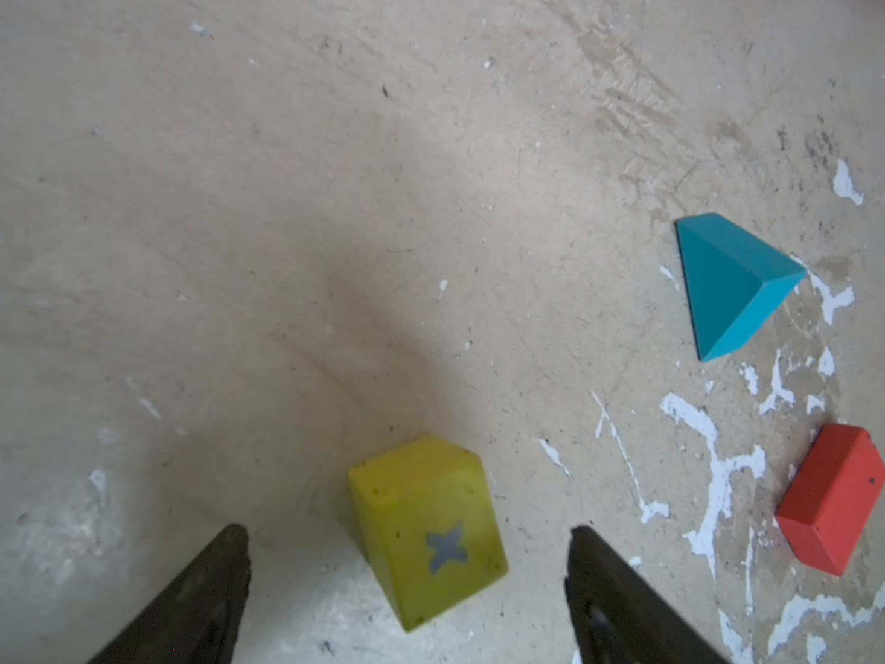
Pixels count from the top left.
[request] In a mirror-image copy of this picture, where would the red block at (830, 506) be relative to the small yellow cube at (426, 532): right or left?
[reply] left
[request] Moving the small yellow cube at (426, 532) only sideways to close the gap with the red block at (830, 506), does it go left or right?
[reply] right
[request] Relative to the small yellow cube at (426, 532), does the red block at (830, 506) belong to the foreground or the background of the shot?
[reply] the background
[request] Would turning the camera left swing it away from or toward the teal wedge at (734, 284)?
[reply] away from
